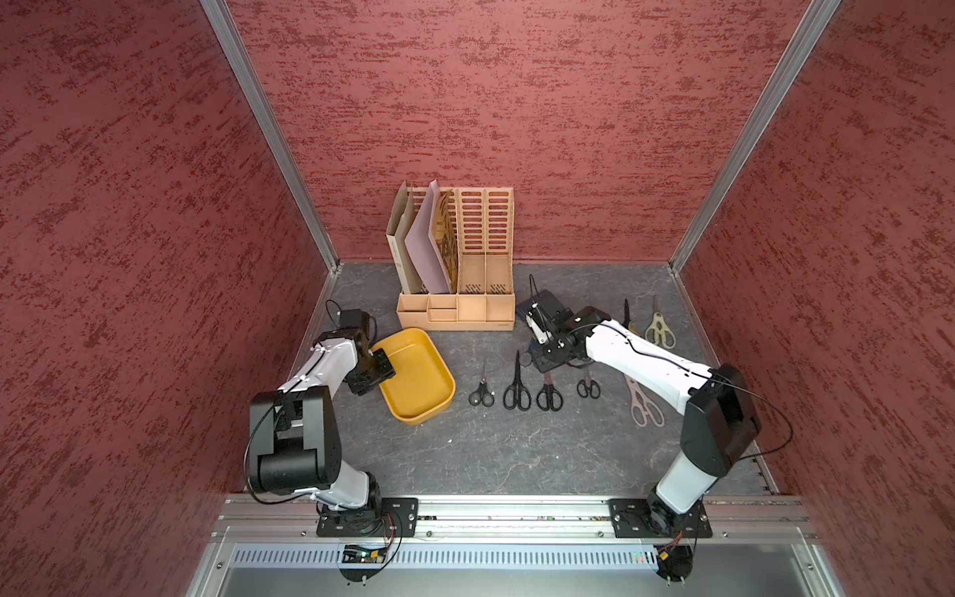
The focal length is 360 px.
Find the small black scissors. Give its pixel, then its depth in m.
(481, 396), 0.929 m
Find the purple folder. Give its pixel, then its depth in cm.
(419, 242), 95.7 cm
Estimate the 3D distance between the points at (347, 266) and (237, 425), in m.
0.580
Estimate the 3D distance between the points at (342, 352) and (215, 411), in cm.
36.3
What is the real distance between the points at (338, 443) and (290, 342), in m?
0.645
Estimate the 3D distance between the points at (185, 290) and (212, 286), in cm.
6.3
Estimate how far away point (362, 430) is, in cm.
87.5
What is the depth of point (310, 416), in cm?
45.5
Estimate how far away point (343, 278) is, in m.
1.201
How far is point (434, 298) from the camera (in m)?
1.027
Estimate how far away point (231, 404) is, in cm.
78.8
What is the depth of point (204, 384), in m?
0.710
